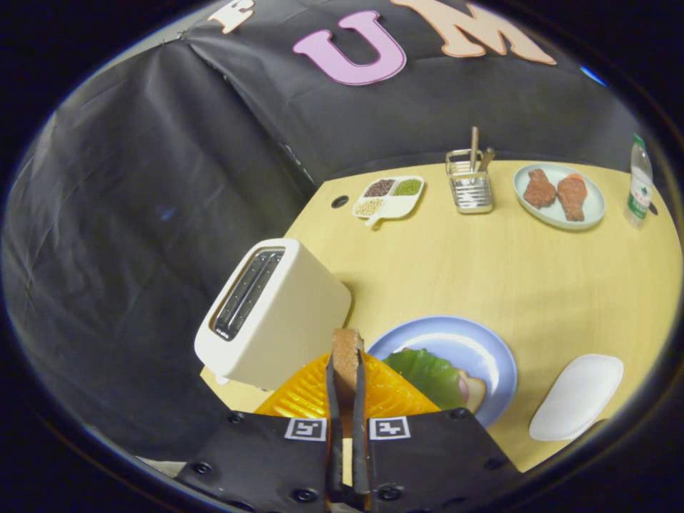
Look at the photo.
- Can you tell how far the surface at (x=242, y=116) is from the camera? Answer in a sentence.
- In this image, the depth of the surface at (x=242, y=116) is roughly 627 millimetres.
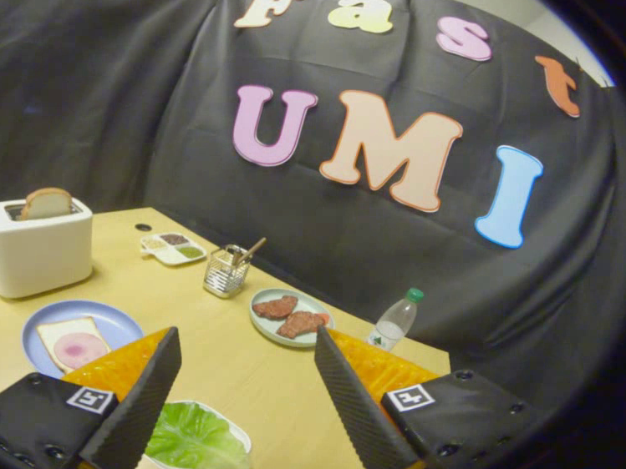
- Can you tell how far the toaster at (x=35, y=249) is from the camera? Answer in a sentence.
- In this image, the depth of the toaster at (x=35, y=249) is roughly 269 millimetres.
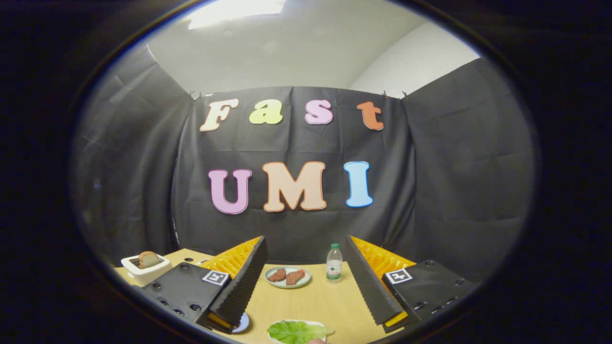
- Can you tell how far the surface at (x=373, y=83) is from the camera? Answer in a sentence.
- In this image, the depth of the surface at (x=373, y=83) is roughly 1581 millimetres.
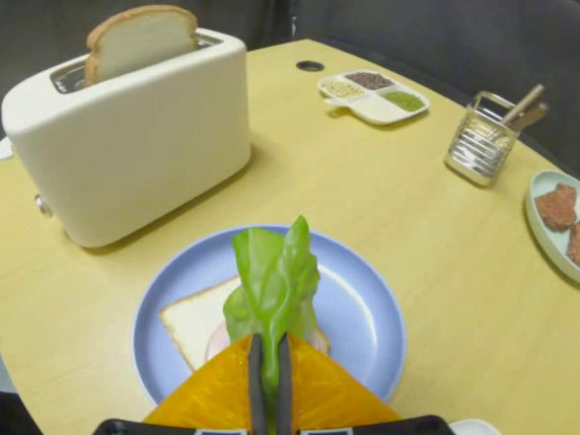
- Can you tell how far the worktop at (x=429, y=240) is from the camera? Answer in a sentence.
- In this image, the depth of the worktop at (x=429, y=240) is roughly 334 millimetres.
